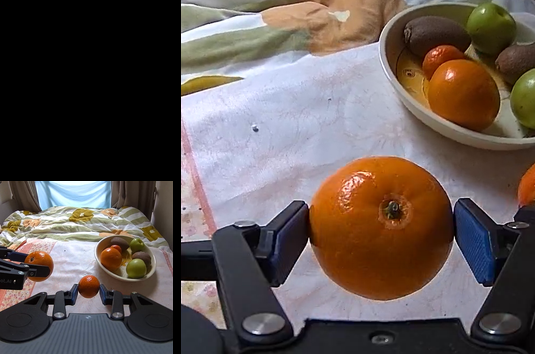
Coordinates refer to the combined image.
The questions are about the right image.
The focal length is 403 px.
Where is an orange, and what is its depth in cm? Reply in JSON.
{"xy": [381, 227], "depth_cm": 13.6}
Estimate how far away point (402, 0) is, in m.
0.791
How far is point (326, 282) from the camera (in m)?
0.241
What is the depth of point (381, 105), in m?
0.353
